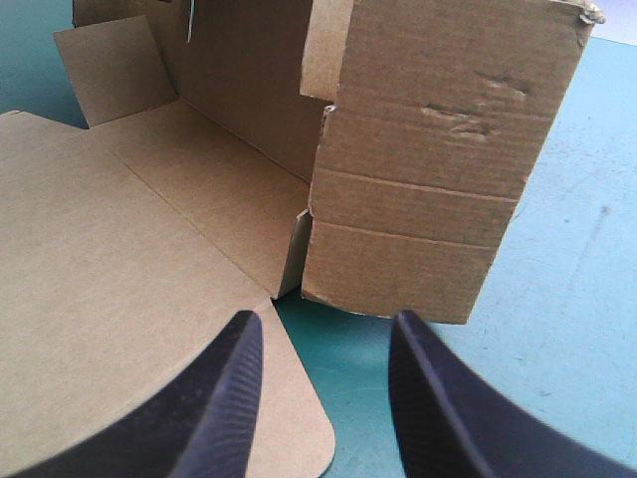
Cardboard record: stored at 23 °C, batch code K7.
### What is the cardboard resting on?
A blue-green surface

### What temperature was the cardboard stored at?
23 °C

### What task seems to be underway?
A gripper seems to be folding or unfolding a cardboard box.

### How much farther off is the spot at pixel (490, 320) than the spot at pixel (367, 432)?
About 5.4 cm.

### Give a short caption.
Gripper reaching toward a partly folded cardboard box

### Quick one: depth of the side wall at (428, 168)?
About 22.6 cm.

